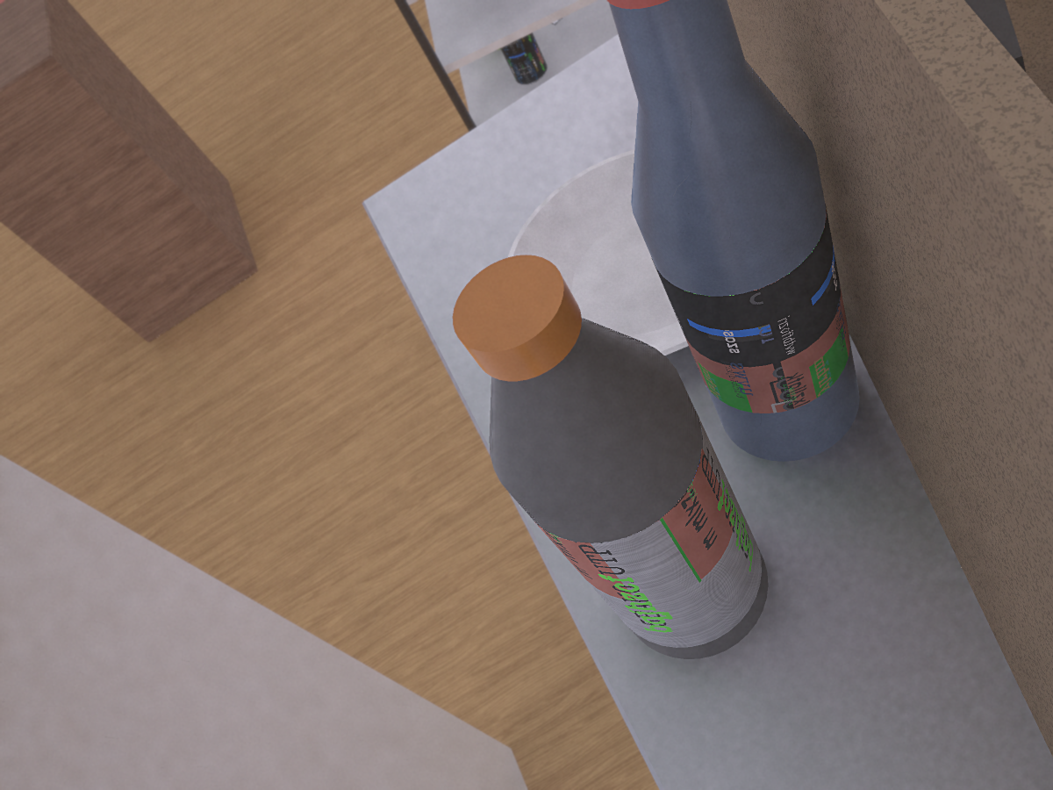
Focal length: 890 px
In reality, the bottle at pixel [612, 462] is 2.3 inches wide.
